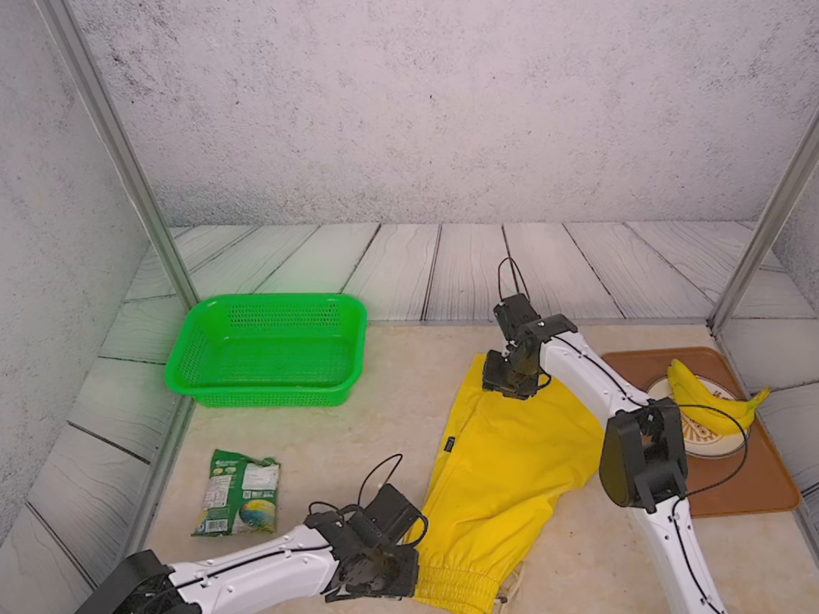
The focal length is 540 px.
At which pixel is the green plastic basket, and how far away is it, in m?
(227, 350), 1.180 m
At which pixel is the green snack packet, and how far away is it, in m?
(242, 494), 0.937 m
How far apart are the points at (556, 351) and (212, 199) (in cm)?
71.2
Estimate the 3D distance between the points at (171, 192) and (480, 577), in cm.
87.5
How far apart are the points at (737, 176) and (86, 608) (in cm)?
114.8
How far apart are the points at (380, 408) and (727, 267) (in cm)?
79.3
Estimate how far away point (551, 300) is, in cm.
122.9
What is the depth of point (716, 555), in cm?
89.9
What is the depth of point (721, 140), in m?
0.951
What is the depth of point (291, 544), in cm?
57.5
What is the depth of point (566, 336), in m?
0.800
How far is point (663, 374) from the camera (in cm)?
109.8
